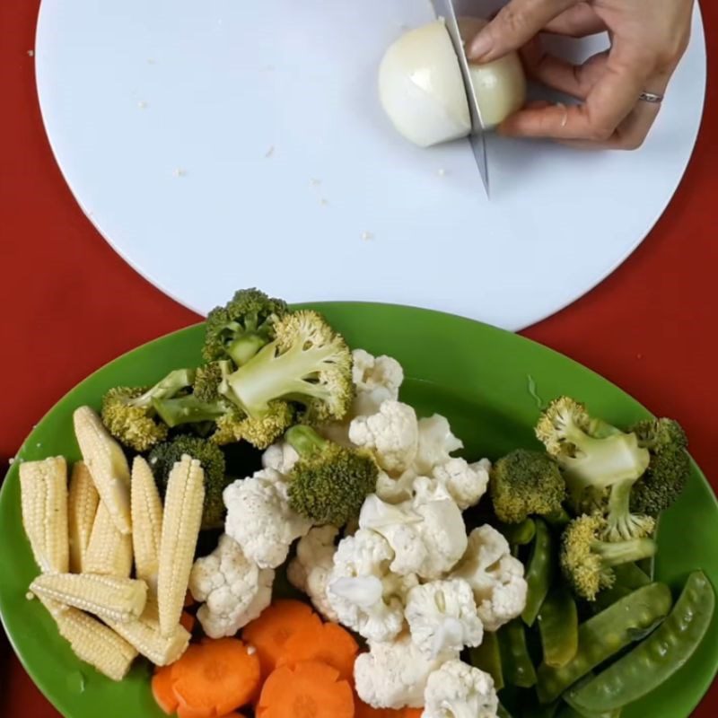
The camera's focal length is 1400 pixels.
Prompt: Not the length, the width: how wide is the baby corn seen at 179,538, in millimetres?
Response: 14 mm

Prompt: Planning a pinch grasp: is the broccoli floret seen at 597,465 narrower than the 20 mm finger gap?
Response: nope

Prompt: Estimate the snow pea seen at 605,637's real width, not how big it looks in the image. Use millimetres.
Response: 20 mm

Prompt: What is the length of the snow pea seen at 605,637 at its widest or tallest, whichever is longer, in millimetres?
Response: 78 mm

